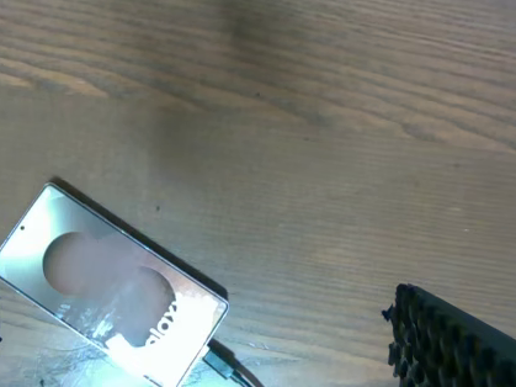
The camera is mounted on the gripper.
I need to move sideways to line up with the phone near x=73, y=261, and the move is 3.7 inches to the left.
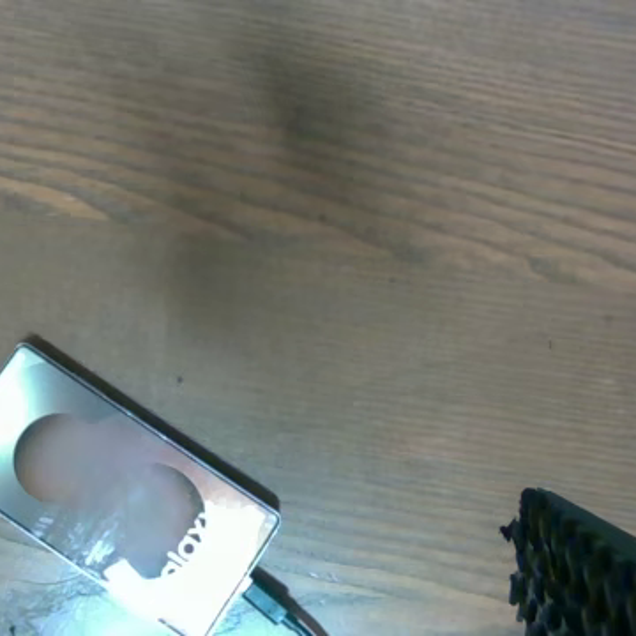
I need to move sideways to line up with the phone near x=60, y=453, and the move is 3.7 inches to the left.
